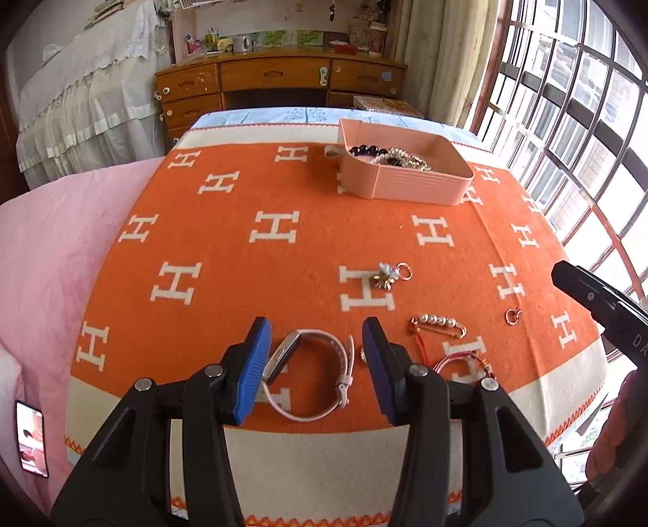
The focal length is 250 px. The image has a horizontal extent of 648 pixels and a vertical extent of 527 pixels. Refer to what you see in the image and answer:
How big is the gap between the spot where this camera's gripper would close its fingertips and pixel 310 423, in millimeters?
83

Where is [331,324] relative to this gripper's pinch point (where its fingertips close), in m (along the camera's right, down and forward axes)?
(0.012, 0.019, 0.061)

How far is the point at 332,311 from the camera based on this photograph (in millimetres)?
198

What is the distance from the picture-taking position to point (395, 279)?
0.672ft

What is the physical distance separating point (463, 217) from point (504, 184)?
191mm

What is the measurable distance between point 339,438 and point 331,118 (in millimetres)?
504

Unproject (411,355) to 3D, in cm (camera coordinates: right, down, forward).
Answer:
(7.4, 7.9, 17.6)

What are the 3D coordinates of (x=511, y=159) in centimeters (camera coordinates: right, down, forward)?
(68.7, -34.0, 63.4)

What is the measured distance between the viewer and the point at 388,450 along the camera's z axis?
0.130 meters

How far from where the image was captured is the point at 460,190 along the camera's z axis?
27.0cm

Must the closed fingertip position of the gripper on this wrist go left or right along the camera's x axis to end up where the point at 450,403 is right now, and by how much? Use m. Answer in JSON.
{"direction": "right", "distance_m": 0.045}

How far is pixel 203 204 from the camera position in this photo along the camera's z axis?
0.888 feet

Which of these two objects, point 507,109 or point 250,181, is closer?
point 250,181

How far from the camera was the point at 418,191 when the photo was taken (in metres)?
0.276

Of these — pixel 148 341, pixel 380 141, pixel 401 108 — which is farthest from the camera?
pixel 401 108

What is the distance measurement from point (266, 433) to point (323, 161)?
1.069 ft

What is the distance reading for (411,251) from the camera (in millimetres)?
240

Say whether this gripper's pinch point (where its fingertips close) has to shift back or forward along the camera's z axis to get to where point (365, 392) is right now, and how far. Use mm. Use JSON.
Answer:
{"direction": "forward", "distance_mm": 28}

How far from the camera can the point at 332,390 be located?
0.526 ft

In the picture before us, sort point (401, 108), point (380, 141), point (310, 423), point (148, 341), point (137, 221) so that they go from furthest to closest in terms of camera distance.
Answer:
point (401, 108), point (380, 141), point (137, 221), point (148, 341), point (310, 423)

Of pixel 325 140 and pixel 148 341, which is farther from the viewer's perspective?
pixel 325 140

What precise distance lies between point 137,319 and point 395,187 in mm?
304

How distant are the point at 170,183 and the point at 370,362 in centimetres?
33.6

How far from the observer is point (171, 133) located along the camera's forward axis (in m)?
1.056

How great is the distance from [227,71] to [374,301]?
1.169 meters

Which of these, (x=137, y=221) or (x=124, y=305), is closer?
(x=124, y=305)

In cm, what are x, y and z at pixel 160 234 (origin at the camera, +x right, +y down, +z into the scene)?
(-17.6, -2.3, 24.0)
